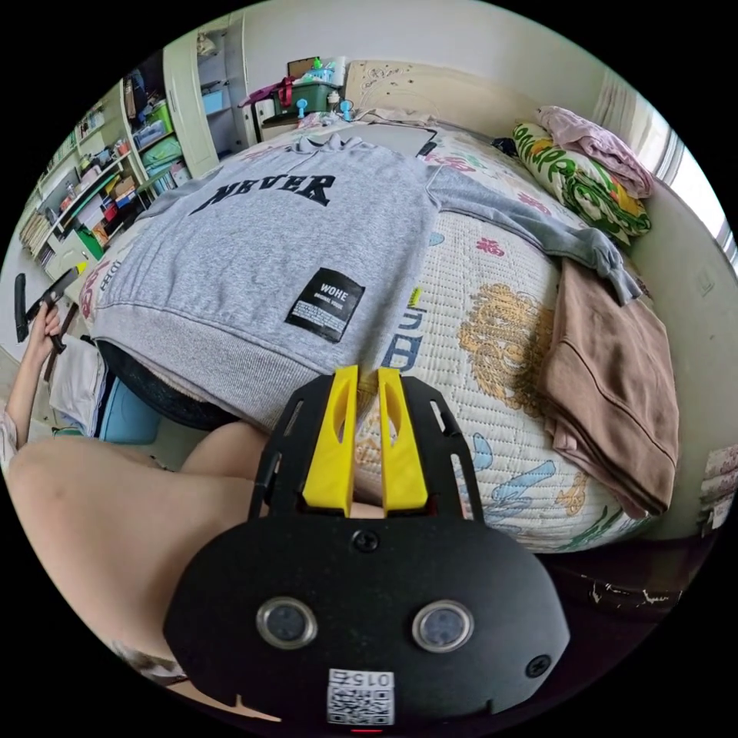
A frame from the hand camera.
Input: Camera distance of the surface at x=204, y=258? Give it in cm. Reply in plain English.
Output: Measured from the camera, the surface at x=204, y=258 is 33.7 cm away.
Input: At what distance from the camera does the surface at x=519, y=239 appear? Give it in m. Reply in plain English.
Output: The estimated depth of the surface at x=519, y=239 from the camera is 0.435 m.
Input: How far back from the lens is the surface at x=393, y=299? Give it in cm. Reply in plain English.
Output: The distance between the lens and the surface at x=393, y=299 is 31.6 cm.
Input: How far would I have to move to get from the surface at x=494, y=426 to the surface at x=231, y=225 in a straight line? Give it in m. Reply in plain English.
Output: distance from the surface at x=494, y=426 to the surface at x=231, y=225 is roughly 0.659 m
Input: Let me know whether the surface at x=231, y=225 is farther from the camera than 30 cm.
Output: yep
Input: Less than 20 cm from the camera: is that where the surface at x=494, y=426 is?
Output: nope
